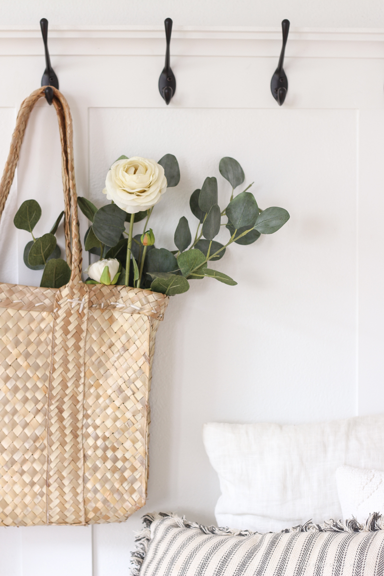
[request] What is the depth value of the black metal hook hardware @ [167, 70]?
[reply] About 0.757 meters.
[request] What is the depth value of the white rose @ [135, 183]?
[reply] About 0.680 meters.
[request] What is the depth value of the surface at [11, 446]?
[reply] About 0.713 meters.
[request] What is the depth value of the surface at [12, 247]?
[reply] About 0.786 meters.
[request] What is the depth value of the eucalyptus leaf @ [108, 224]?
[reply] About 0.721 meters.
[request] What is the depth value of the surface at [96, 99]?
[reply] About 0.777 meters.
